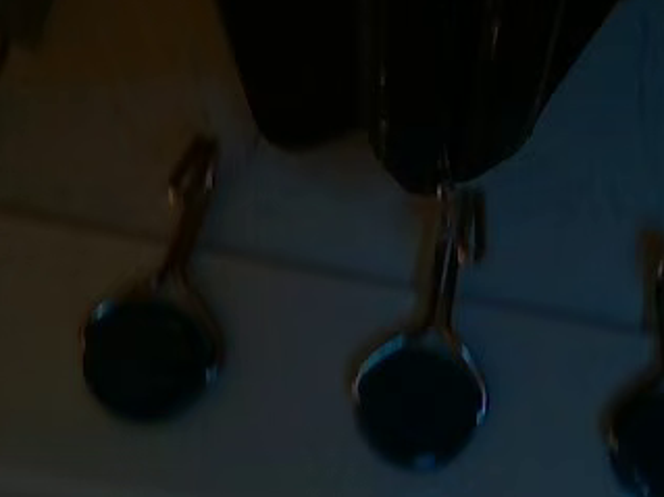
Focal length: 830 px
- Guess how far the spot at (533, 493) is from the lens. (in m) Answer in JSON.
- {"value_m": 0.128}
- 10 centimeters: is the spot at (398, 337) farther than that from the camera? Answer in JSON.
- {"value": true}
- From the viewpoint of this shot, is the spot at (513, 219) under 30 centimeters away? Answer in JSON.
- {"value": true}
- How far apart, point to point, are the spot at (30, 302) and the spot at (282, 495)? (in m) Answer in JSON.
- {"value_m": 0.049}
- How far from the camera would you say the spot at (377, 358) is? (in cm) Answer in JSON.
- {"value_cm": 12.9}
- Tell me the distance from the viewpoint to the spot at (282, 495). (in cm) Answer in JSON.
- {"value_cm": 12.6}
